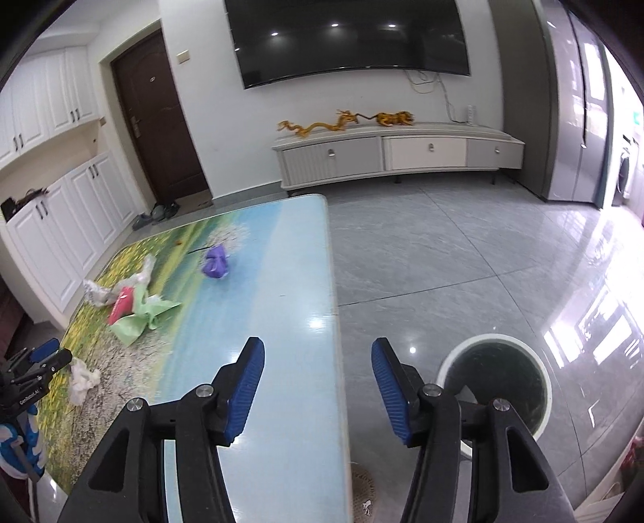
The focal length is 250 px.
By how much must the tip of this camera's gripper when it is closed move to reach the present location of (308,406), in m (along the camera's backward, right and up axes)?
(-0.058, -0.010, -0.068)

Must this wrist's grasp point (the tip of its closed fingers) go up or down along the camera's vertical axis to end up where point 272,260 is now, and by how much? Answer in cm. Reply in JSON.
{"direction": "up", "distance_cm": 6.4}

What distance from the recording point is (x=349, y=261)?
103.1 centimetres

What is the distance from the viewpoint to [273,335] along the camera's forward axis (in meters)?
0.25

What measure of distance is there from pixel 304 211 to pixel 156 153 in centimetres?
250.3

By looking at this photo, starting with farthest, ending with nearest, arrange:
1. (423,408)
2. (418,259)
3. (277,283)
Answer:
1. (418,259)
2. (277,283)
3. (423,408)

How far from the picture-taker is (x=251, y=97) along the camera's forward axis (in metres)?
1.25

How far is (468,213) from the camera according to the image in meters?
1.18

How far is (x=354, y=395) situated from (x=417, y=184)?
1.44 m

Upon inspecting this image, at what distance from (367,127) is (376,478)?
1.69 metres

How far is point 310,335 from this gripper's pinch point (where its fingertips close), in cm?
11.4

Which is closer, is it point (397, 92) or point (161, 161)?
point (397, 92)

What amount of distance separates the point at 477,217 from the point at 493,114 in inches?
44.67

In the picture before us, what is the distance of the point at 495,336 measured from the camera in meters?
0.38

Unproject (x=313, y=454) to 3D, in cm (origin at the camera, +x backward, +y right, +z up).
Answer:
(-15.6, -0.3, -13.3)

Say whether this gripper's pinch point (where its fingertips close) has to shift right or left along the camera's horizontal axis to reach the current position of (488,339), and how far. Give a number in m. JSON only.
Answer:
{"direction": "right", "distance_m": 0.327}

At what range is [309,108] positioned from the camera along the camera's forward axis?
4.367 ft

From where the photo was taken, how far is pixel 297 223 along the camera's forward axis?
40.5 cm

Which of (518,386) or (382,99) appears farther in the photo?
(382,99)

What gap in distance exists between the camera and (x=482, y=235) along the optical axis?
3.362ft

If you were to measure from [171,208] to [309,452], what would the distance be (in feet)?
7.90

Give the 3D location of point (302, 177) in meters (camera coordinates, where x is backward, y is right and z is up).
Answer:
(-1.396, -0.095, 0.620)

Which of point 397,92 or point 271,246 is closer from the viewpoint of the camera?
point 271,246

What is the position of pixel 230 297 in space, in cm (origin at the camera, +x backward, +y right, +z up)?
(-30.3, -11.2, -2.2)

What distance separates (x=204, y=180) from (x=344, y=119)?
1568mm

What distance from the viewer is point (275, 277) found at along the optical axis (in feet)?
1.03

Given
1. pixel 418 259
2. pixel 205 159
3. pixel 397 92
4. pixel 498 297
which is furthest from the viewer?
pixel 205 159
